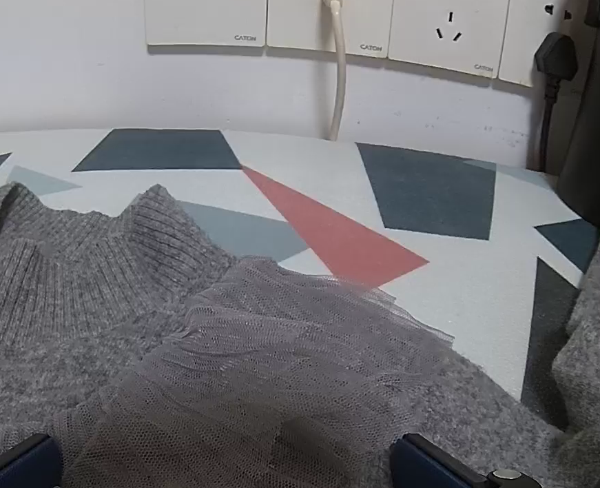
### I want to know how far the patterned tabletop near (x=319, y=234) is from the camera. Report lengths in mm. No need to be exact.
264 mm

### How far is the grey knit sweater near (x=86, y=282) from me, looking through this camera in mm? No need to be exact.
203 mm

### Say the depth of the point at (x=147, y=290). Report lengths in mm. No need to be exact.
202 mm

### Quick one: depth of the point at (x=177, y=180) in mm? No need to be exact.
302 mm

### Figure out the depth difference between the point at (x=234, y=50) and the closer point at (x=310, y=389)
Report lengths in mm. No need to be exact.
195 mm

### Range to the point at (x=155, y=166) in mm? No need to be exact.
316 mm

